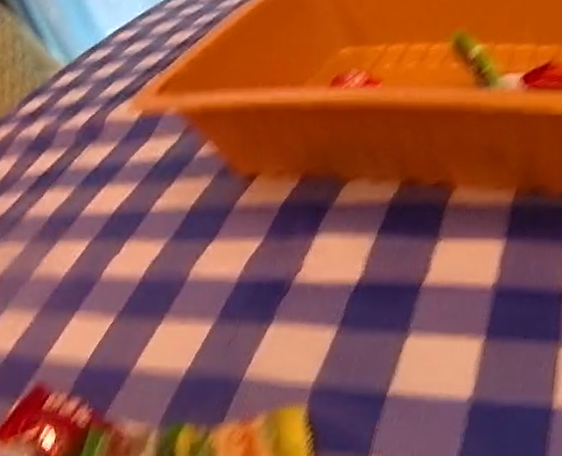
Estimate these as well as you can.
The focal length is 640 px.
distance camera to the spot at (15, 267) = 37.0 centimetres.
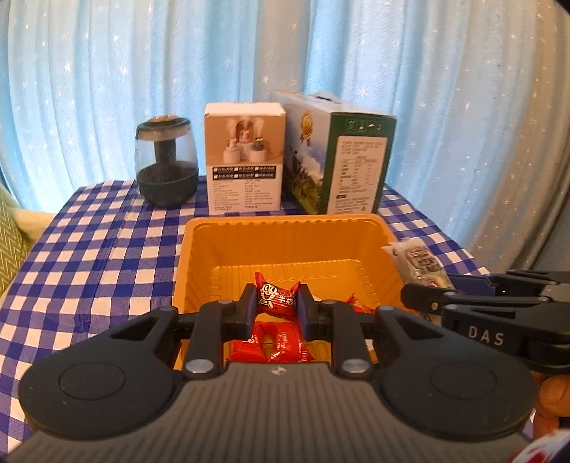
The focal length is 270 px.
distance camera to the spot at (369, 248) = 36.8 centimetres.
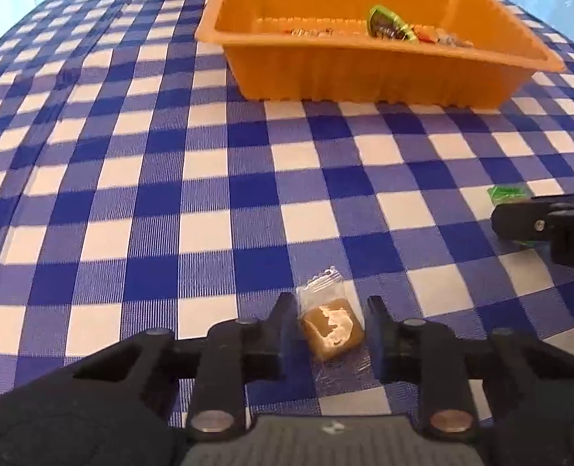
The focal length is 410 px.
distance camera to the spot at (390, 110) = 29.2 centimetres.
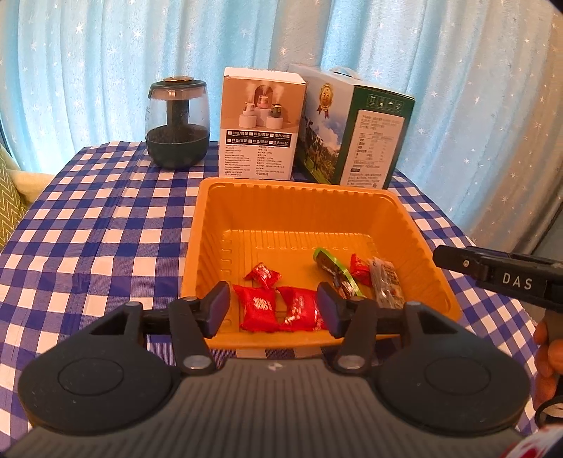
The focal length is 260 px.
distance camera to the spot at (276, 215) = 34.6 centimetres.
